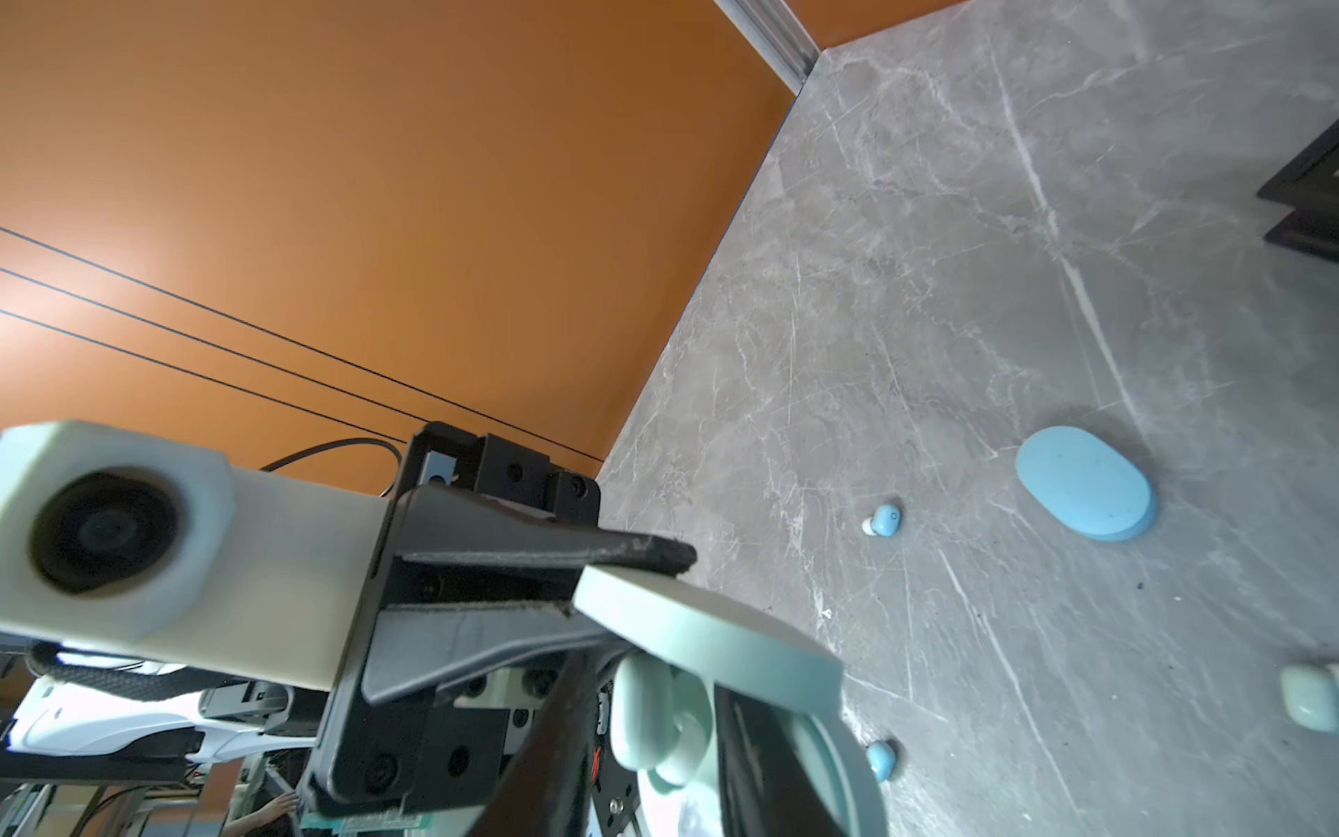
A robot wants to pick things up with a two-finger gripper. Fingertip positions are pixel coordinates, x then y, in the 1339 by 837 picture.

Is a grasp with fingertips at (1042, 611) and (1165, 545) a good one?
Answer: No

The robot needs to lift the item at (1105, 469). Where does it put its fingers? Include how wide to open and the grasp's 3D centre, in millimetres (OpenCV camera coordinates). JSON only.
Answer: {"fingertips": [[1032, 524], [1149, 448]], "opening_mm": 62, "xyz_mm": [233, 42, 251]}

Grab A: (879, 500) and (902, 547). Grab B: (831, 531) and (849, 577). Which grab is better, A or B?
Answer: A

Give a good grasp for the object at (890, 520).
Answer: [[872, 502], [896, 552]]

